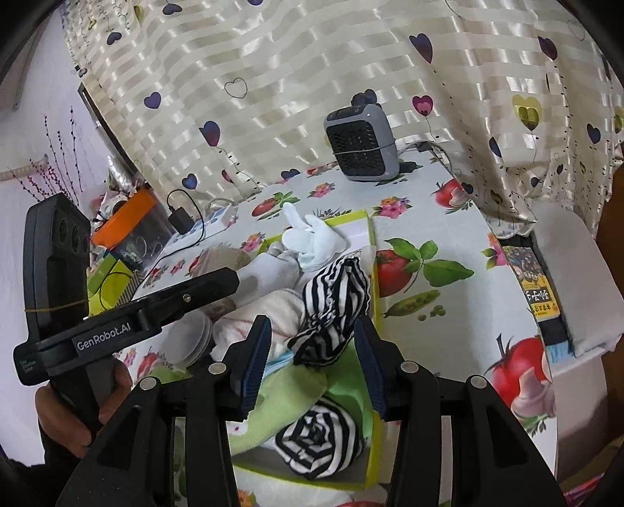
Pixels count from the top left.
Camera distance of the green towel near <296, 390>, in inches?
5.6 inches or so.

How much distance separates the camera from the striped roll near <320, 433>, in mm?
That's 132 millimeters.

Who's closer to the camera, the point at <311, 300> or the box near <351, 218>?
The point at <311, 300> is closest.

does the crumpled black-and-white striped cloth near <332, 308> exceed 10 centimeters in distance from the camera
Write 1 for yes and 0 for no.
1

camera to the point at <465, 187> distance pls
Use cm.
That's 47.9 centimeters.

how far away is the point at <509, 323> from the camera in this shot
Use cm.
Roughly 14.0 centimeters from the viewpoint.

